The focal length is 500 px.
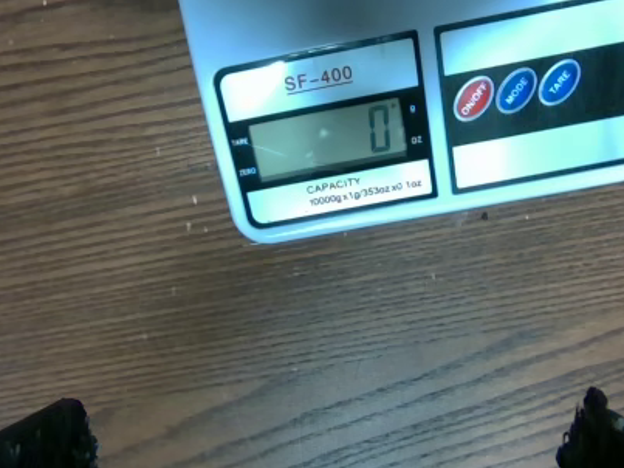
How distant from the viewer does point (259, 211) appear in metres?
0.18

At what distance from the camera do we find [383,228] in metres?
0.20

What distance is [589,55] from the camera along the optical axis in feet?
0.53

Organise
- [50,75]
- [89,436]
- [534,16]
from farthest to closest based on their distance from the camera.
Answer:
[50,75] → [534,16] → [89,436]

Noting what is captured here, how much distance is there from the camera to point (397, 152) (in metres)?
0.17

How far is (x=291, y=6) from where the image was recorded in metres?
0.16

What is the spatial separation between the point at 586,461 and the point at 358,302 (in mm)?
117

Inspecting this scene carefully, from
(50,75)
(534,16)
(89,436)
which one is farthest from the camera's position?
(50,75)

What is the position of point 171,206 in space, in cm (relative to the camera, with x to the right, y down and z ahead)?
(-5.5, -1.0, 20.0)

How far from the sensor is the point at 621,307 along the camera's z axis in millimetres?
195

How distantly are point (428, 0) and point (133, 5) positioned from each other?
0.10m

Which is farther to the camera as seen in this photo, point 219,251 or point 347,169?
point 219,251

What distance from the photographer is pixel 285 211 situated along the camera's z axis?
7.17 inches

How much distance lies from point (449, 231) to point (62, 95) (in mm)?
156

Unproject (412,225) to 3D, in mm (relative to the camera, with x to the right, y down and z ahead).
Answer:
(40, -3, 195)

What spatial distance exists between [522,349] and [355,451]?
84 millimetres

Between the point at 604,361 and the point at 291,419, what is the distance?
133mm

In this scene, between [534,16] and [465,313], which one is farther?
[465,313]

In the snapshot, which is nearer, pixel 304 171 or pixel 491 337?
pixel 304 171

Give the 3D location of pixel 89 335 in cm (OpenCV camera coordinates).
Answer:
(-9.2, 4.2, 21.2)

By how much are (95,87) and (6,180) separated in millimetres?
52

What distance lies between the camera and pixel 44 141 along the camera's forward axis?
19.9 centimetres

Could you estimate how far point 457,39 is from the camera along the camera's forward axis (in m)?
0.16
